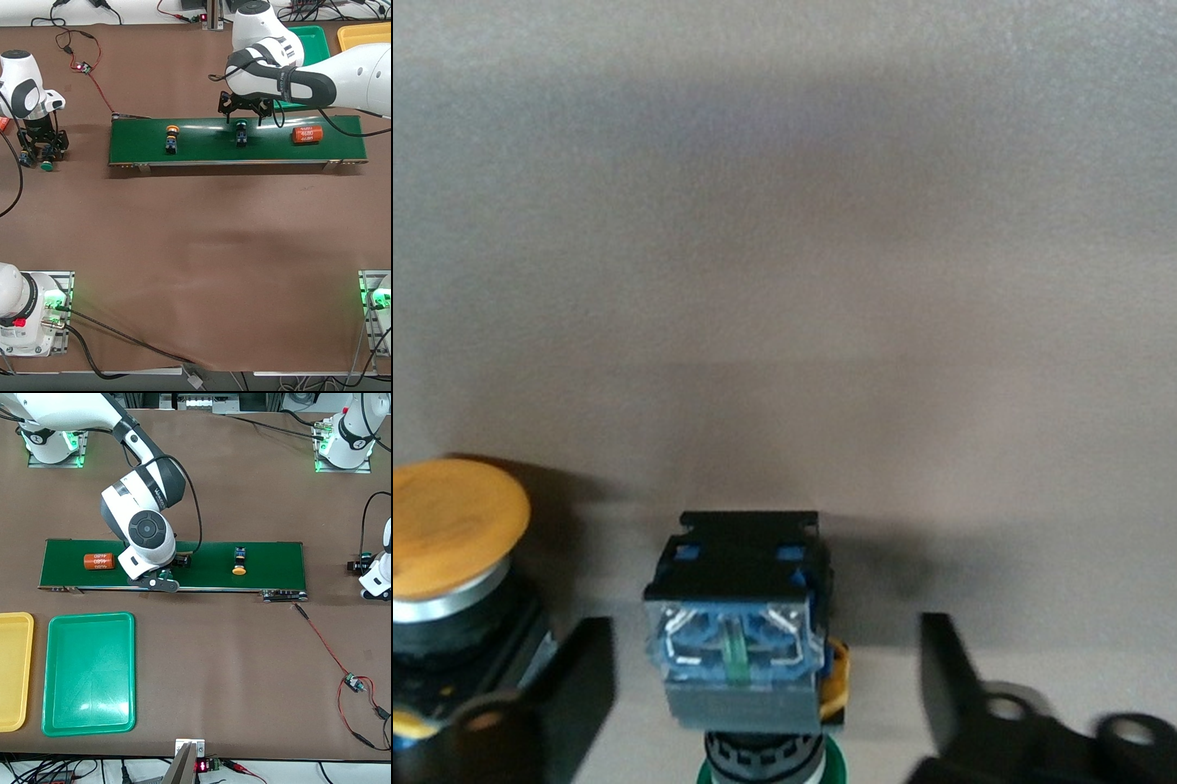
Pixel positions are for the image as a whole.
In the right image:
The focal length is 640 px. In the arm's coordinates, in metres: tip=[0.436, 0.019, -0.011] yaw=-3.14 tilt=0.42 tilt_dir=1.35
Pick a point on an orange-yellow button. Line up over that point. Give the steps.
Orange-yellow button: at (421, 527)
Going straight down, the gripper lands at: (768, 638)
Offset right in the picture ≈ -0.064 m
Offset up in the picture ≈ 0.052 m
Picture right, in the arm's axes = (cos(yaw), sin(yaw)) = (cos(-3.14), sin(-3.14)) = (-1.000, -0.002)
Picture up, in the arm's axes = (-sin(yaw), cos(yaw)) = (0.002, -1.000)
Move = offset right · picture right + offset up · picture up = -0.064 · (-1.000, -0.002) + 0.052 · (0.002, -1.000) = (0.064, -0.052) m
Goal = tip + move = (0.436, 0.019) + (0.064, -0.052) = (0.500, -0.033) m
Distance to move = √(0.064² + (-0.052)²) = 0.082 m
Lined up before the move (within 0.02 m)? 0.082 ≥ 0.02, so no
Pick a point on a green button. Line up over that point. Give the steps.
Green button: at (737, 629)
Going straight down, the gripper lands at: (768, 638)
Offset right in the picture ≈ 0.000 m
Offset up in the picture ≈ 0.034 m
Picture right, in the arm's axes = (cos(yaw), sin(yaw)) = (cos(-3.14), sin(-3.14)) = (-1.000, -0.002)
Picture up, in the arm's axes = (-sin(yaw), cos(yaw)) = (0.002, -1.000)
Move = offset right · picture right + offset up · picture up = 0.000 · (-1.000, -0.002) + 0.034 · (0.002, -1.000) = (0.000, -0.034) m
Goal = tip + move = (0.436, 0.019) + (0.000, -0.034) = (0.436, -0.015) m
Distance to move = √(0.000² + (-0.034)²) = 0.034 m
Lined up before the move (within 0.02 m)? 0.034 ≥ 0.02, so no
